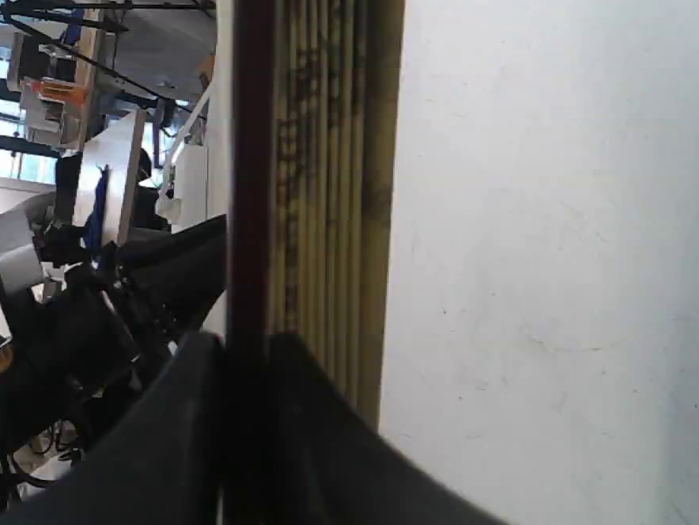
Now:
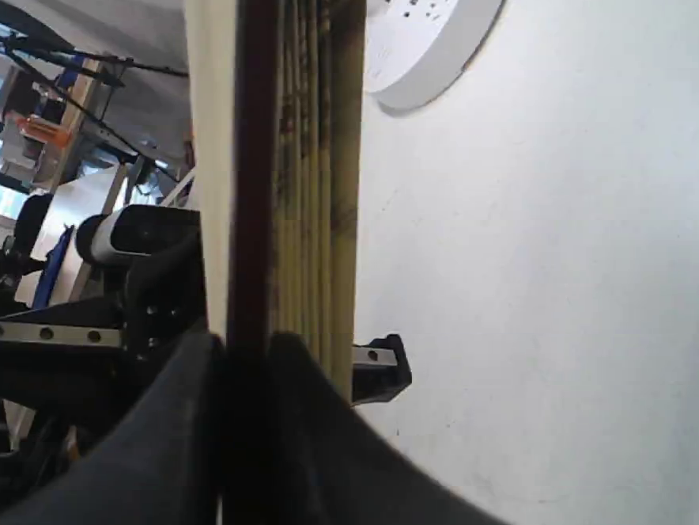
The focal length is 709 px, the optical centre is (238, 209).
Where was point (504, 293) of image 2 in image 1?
[530, 148]
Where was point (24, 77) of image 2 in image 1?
[29, 42]
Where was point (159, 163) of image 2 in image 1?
[180, 102]
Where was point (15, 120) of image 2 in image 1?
[30, 86]
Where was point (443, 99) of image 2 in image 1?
out of view
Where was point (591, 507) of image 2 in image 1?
[646, 345]
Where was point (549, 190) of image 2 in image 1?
[561, 29]
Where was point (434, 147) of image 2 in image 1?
[437, 14]
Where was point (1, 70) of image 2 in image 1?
[7, 40]
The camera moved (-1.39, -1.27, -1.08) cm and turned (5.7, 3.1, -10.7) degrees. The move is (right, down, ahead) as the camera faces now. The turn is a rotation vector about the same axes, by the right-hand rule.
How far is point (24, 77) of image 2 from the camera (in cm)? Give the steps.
Match in image 1: (29, 42)
Lens distortion: small
Without the rotation = (29, 42) rotated by (-5.7, -3.1, 10.7) degrees = (20, 74)
Parallax in x = 20 - 24 = -4 px, too small to triangulate
Estimated depth ≈ 336.3 cm
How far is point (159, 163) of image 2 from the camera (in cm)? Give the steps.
Match in image 1: (180, 102)
Lens distortion: small
Without the rotation = (180, 102) rotated by (-5.7, -3.1, 10.7) degrees = (156, 160)
Parallax in x = 156 - 159 = -3 px, too small to triangulate
Estimated depth ≈ 353.0 cm
